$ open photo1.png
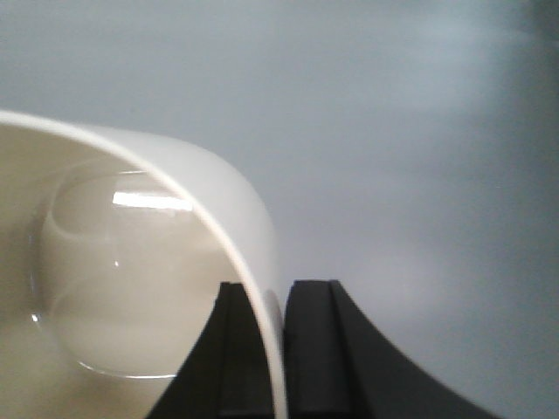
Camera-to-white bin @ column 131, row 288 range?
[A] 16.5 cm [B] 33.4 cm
[A] 16.5 cm
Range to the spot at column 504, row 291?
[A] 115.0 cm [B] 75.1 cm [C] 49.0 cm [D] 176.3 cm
[A] 115.0 cm
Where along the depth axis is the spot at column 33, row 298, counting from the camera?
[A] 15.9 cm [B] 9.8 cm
[A] 15.9 cm
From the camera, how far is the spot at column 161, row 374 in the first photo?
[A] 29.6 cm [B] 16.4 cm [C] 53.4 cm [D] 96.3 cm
[B] 16.4 cm
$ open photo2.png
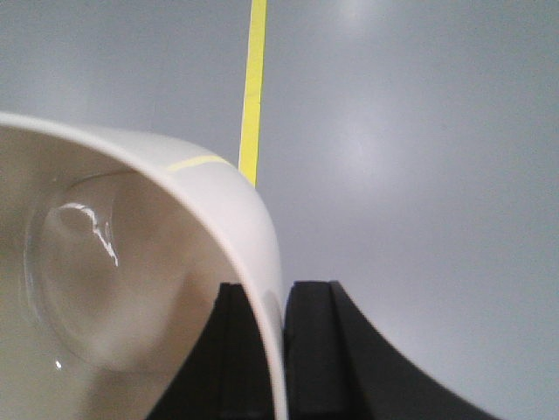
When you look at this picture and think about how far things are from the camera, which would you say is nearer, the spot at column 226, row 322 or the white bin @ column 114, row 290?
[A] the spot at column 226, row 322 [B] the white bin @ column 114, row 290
[A] the spot at column 226, row 322
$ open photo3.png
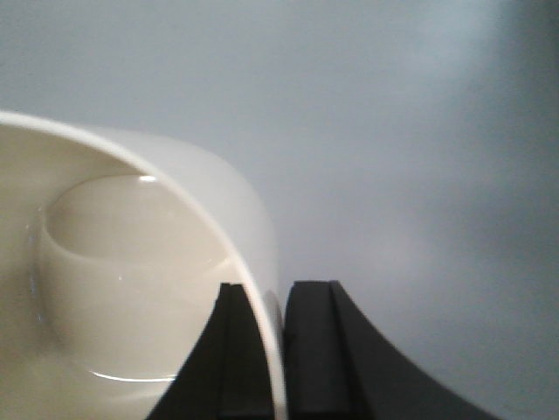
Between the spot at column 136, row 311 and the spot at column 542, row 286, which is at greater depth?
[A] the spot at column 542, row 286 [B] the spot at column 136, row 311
[A] the spot at column 542, row 286
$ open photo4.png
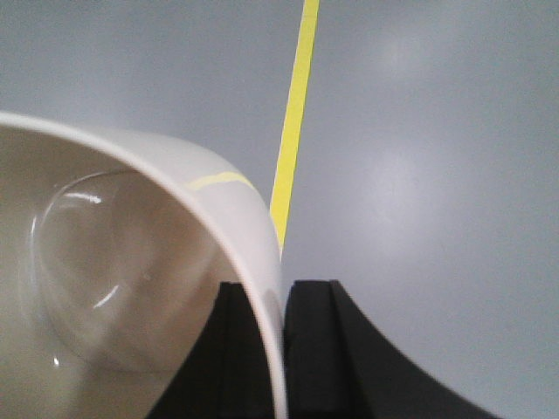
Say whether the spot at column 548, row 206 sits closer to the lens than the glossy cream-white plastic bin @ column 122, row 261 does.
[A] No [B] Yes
[A] No
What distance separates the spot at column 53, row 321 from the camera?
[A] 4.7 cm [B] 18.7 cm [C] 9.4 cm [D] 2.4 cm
[B] 18.7 cm
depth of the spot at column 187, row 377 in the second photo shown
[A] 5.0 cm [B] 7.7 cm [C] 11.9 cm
[B] 7.7 cm
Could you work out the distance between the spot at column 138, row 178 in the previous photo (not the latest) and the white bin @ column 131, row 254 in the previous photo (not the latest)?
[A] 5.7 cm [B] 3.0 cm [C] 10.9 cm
[B] 3.0 cm
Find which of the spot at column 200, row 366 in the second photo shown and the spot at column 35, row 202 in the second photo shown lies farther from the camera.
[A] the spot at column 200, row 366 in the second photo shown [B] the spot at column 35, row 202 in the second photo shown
[B] the spot at column 35, row 202 in the second photo shown
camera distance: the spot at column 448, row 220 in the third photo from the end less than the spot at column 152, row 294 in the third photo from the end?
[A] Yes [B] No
[B] No
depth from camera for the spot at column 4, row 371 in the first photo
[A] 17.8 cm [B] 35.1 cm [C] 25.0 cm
[A] 17.8 cm
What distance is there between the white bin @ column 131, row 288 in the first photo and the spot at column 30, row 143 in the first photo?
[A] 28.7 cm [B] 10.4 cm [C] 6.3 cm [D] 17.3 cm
[C] 6.3 cm
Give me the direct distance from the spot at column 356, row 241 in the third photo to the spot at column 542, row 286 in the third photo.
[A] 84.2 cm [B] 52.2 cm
[B] 52.2 cm
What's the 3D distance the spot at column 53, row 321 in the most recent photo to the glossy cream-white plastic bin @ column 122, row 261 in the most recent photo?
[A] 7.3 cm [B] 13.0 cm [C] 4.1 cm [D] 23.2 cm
[C] 4.1 cm
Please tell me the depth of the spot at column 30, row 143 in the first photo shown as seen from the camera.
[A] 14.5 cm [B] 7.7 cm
[A] 14.5 cm
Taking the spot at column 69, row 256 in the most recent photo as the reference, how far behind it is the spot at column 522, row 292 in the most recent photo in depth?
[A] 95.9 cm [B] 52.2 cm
[A] 95.9 cm
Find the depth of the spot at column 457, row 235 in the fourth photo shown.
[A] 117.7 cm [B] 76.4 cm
[A] 117.7 cm
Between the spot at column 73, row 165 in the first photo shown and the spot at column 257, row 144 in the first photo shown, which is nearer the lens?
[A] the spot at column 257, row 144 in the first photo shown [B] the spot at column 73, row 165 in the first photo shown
[B] the spot at column 73, row 165 in the first photo shown
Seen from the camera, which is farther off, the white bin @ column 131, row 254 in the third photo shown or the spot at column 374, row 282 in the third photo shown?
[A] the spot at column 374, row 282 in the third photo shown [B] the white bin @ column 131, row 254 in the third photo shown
[A] the spot at column 374, row 282 in the third photo shown
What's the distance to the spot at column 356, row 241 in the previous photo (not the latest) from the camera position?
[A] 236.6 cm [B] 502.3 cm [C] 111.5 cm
[C] 111.5 cm
